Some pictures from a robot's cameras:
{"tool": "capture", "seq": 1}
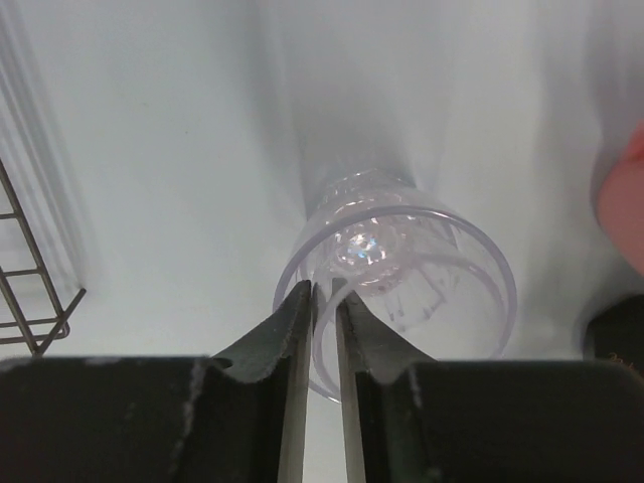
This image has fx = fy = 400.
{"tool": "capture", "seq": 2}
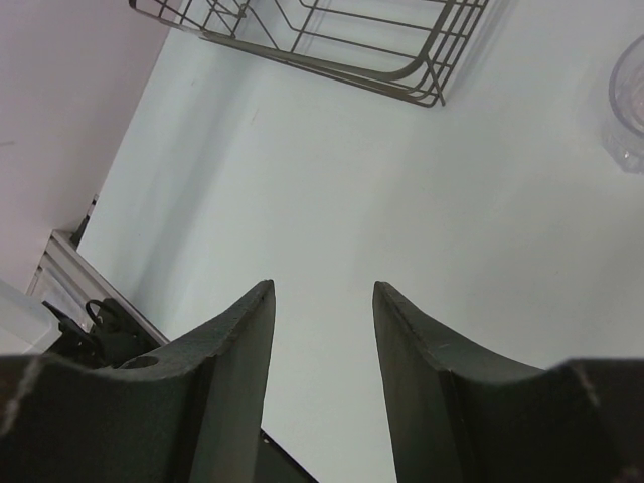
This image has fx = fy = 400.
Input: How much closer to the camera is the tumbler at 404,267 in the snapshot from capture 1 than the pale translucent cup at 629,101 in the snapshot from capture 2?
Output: 3.7 inches
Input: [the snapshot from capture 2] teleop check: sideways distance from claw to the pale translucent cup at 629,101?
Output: right: 9.5 inches
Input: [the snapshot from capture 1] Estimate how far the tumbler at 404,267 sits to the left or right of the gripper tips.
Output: right: 1.7 inches
